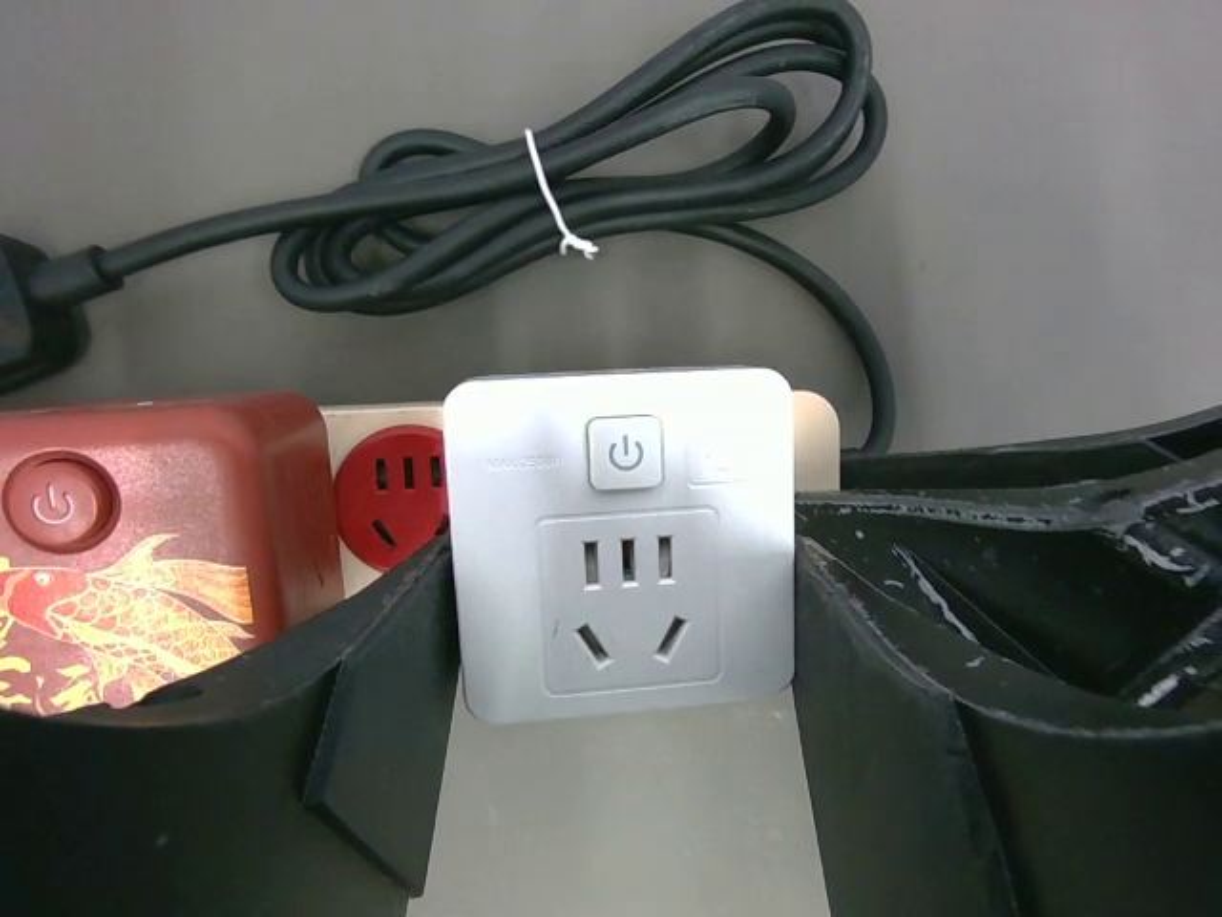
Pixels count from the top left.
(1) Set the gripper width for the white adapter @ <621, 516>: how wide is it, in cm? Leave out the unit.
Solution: 5.9
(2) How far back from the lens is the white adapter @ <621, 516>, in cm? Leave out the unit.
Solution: 12.8
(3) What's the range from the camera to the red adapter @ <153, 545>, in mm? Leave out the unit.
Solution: 120
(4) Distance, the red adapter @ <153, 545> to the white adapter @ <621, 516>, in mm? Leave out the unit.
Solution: 76
